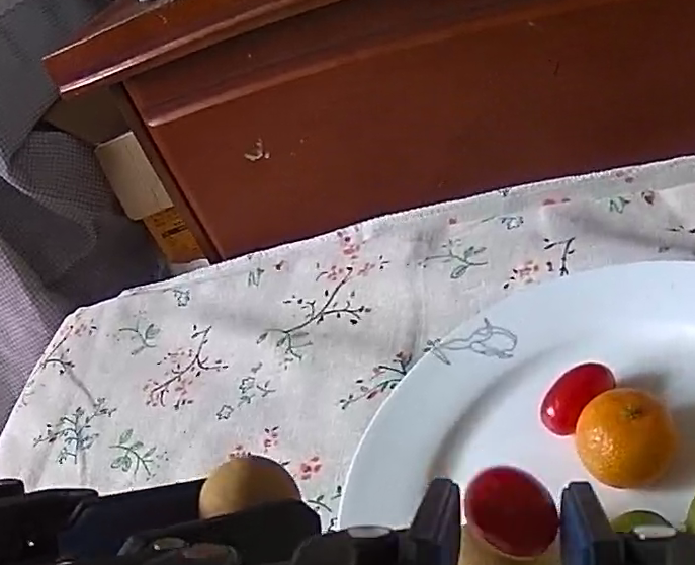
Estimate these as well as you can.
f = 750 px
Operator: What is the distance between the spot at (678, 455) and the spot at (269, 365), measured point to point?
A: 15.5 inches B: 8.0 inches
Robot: B
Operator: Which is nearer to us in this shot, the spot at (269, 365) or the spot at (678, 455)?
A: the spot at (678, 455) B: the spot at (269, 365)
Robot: A
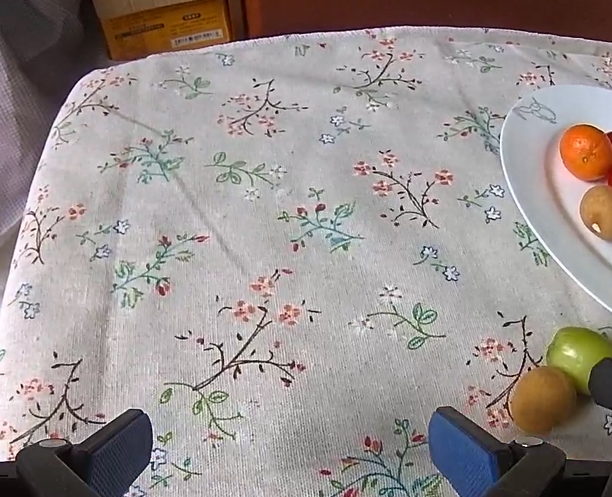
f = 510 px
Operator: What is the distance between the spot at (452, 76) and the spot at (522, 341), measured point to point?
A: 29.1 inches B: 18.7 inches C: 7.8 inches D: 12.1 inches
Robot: C
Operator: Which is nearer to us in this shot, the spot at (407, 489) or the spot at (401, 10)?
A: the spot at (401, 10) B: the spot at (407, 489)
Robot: B
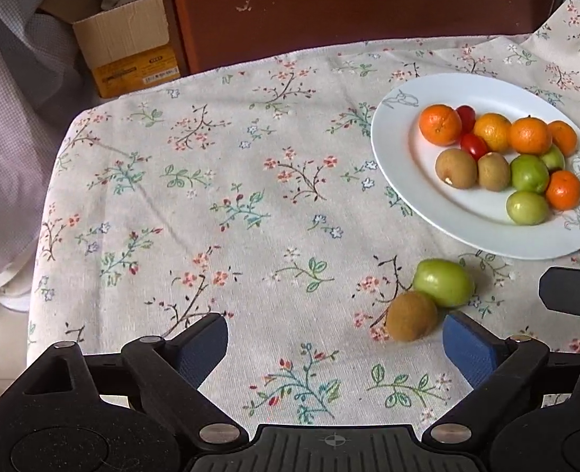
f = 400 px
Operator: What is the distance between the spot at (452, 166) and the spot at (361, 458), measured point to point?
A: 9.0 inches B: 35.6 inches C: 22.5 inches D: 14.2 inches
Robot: A
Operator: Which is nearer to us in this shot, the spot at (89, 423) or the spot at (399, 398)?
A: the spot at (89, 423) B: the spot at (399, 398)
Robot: A
